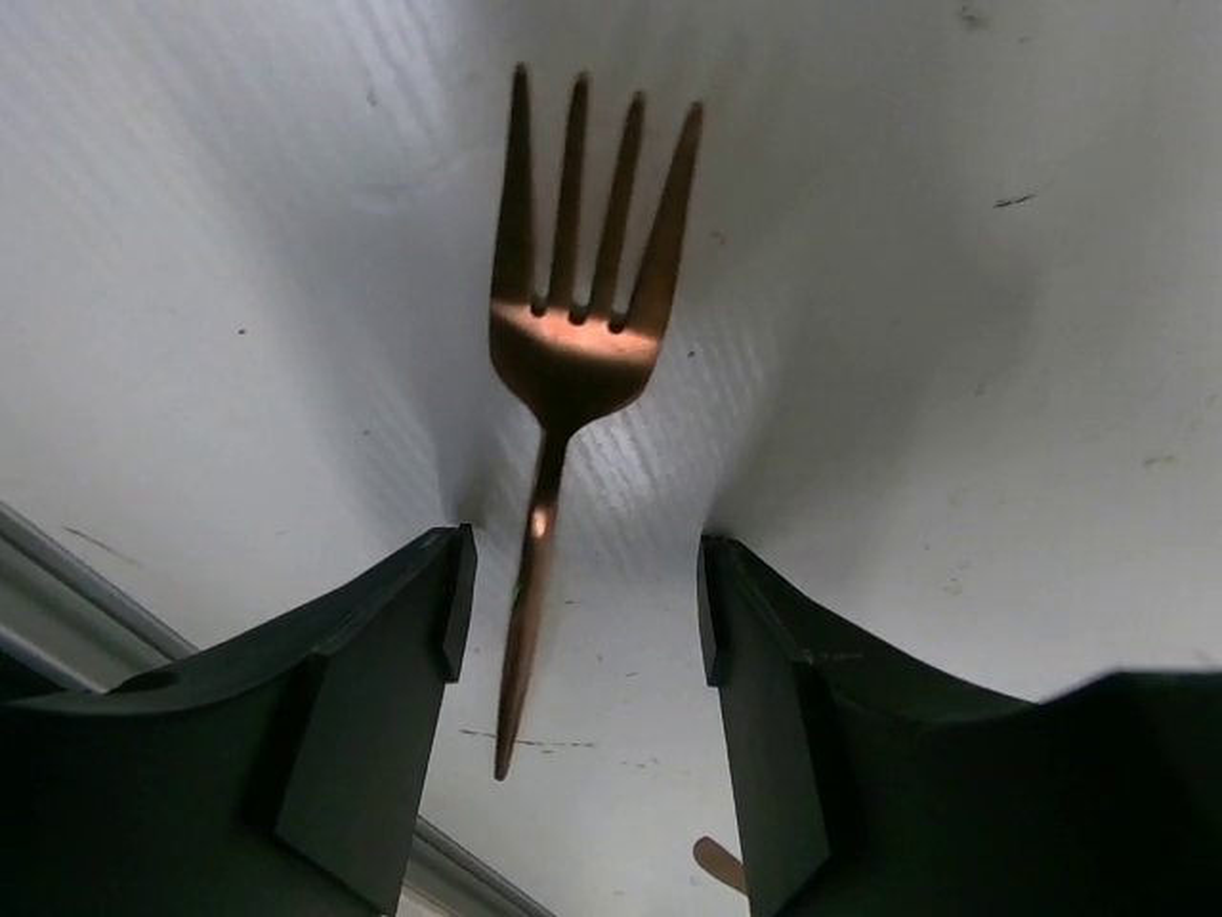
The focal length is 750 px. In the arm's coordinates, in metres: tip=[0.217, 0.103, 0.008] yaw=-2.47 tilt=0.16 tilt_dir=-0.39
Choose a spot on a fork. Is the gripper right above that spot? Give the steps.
Fork: pixel (575, 362)
Where the gripper would land: (581, 541)
Gap right in the picture: about 0.001 m
Gap up in the picture: about 0.045 m
Picture right, in the arm's axes = (cos(yaw), sin(yaw)) = (cos(-2.47), sin(-2.47)) = (-0.783, -0.622)
Picture up, in the arm's axes = (-sin(yaw), cos(yaw)) = (0.622, -0.783)
Move = gap right * picture right + gap up * picture up = 0.001 * (-0.783, -0.622) + 0.045 * (0.622, -0.783) = (0.027, -0.036) m
Target = tip + move = (0.217, 0.103) + (0.027, -0.036) = (0.244, 0.067) m
Distance to move = sqrt(0.027^2 + (-0.036)^2) = 0.045 m
Lined up (within 0.02 m)? 0.045 >= 0.02, so no
